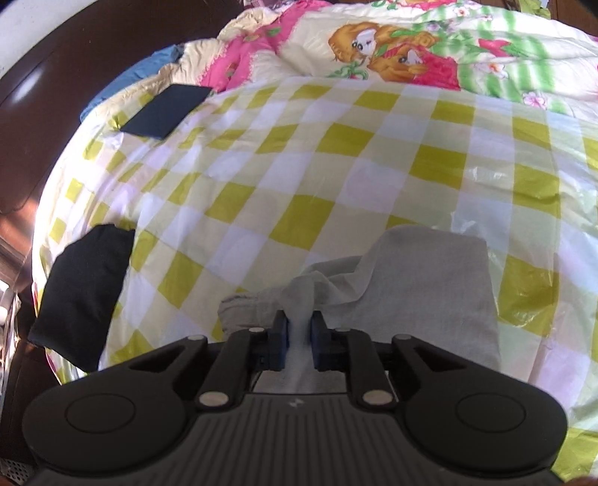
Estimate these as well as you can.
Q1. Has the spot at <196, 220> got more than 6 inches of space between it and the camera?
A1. yep

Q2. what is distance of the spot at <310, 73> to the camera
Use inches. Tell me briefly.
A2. Somewhere near 19 inches.

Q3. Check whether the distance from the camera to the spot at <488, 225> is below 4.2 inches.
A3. nope

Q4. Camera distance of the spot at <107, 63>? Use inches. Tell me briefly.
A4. 24 inches from the camera.

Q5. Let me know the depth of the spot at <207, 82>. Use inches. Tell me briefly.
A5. 26 inches or so.

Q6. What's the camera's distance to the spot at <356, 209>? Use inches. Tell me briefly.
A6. Estimated at 10 inches.

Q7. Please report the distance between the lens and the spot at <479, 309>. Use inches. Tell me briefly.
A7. Depth: 6 inches.

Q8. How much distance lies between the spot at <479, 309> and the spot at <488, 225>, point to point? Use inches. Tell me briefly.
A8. The distance is about 4 inches.

